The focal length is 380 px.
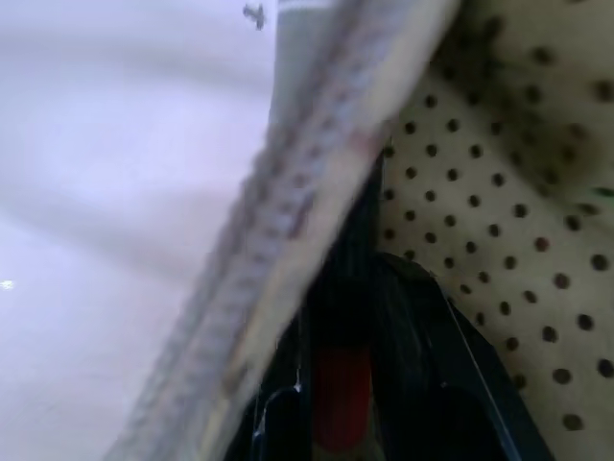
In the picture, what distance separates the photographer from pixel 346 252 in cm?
7.8

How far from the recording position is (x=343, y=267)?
7.9 centimetres

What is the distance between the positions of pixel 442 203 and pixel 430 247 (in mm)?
11

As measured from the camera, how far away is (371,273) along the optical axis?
0.259 feet

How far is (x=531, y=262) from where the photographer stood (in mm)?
85

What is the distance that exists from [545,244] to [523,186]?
1.4 centimetres

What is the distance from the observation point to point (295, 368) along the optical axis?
6.3cm

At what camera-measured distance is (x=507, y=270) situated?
0.087 metres

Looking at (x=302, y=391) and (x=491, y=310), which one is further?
(x=491, y=310)

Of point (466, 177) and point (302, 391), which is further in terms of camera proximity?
point (466, 177)

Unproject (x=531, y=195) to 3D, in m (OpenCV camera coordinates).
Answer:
(0.053, -0.008, 0.087)

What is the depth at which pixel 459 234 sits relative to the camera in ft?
0.302

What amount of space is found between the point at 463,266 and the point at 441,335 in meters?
0.033

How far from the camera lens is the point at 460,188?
9.4 cm

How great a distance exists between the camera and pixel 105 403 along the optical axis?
0.124 metres

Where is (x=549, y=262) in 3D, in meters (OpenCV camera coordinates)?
(0.055, 0.007, 0.084)

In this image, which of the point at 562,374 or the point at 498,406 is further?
the point at 562,374

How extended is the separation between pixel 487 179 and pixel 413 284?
0.038m

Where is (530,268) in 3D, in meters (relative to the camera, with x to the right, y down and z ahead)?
(0.051, 0.008, 0.085)
